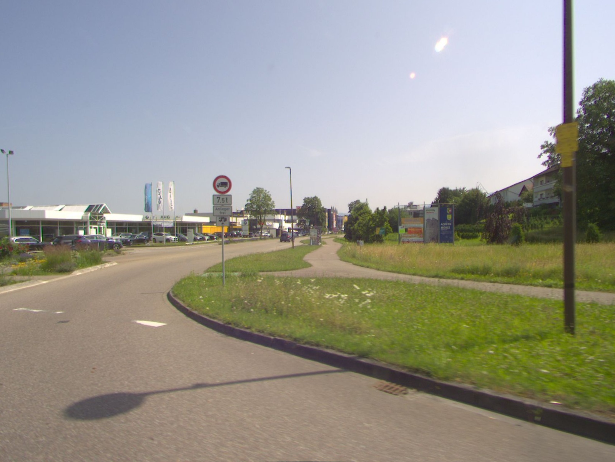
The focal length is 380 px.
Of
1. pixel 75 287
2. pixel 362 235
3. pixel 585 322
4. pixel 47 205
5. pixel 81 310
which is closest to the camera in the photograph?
pixel 585 322

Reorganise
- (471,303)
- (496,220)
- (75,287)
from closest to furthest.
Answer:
(471,303), (75,287), (496,220)

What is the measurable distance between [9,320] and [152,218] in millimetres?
66756

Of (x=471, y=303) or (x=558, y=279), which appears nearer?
(x=471, y=303)

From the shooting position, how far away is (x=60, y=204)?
2293 inches

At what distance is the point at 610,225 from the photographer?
3976 cm

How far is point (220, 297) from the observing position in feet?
31.8

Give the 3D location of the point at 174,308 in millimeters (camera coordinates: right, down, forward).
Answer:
(-3052, 1714, 8595)

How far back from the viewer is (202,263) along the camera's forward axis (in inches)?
906

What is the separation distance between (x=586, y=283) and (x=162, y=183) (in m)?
47.9

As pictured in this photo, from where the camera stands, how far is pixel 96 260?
2142 cm

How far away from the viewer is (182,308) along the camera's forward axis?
8461 mm

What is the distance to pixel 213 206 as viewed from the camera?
38.5 ft

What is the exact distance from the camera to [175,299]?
368 inches

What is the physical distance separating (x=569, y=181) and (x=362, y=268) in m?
35.0

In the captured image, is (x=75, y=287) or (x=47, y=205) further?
(x=47, y=205)

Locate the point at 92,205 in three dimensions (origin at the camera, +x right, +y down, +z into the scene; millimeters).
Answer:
(-32655, -3701, 57103)

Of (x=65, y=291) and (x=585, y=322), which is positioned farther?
(x=65, y=291)

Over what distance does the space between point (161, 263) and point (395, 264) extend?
14175 millimetres

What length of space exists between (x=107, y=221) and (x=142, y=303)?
6033cm

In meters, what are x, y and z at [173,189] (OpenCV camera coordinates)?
(-17.47, -5.13, 49.16)

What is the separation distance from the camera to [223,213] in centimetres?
1197

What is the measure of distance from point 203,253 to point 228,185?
23004mm
